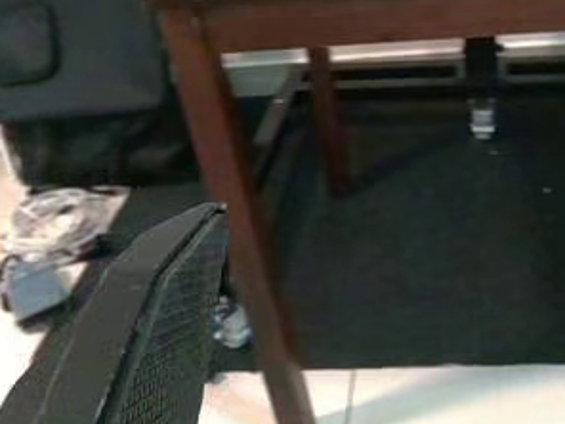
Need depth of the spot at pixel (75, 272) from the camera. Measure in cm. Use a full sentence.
The spot at pixel (75, 272) lies at roughly 138.7 cm from the camera.
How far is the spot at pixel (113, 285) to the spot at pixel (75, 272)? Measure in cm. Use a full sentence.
The distance separating the spot at pixel (113, 285) and the spot at pixel (75, 272) is roughly 133.8 cm.
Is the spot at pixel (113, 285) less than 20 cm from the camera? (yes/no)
yes
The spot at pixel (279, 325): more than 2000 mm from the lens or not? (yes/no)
no
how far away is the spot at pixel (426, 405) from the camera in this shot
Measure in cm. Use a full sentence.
The range from the camera to the spot at pixel (426, 405) is 102.0 cm.
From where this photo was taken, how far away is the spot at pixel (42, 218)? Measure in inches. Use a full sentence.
The spot at pixel (42, 218) has a depth from the camera of 60.3 in.
